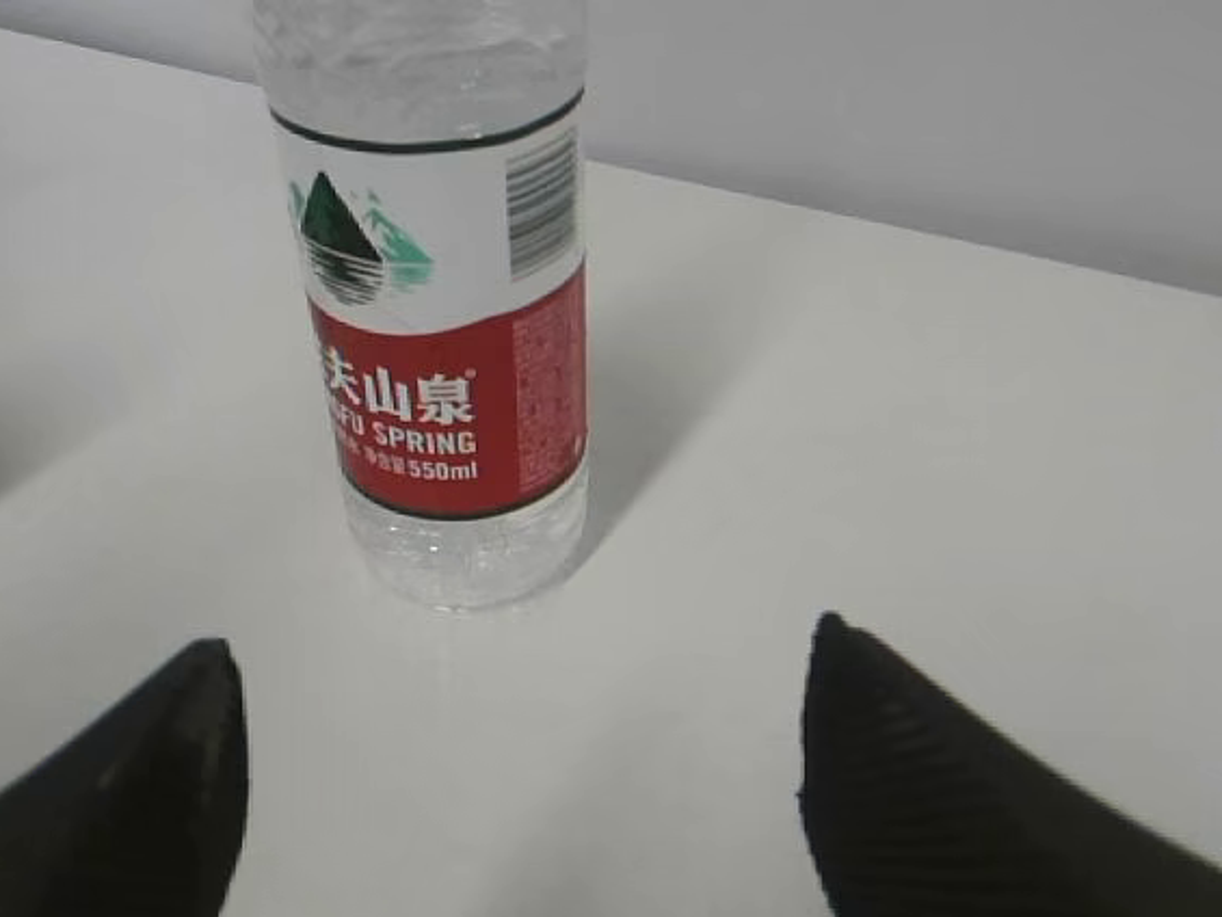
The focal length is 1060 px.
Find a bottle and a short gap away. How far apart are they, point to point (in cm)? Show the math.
Bottle: at (433, 325), depth ≈ 22.3 cm
Short gap away: at (517, 734), depth ≈ 24.7 cm
Gap in the image plane ≈ 9.3 cm
Depth gap = 24.7 - 22.3 = 2.4 cm
Total distance = √(gap in the image plane² + depth gap²) = √(9.3² + 2.4²) = 9.6 cm
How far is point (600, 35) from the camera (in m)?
0.487
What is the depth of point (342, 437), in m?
0.259
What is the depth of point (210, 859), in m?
0.107
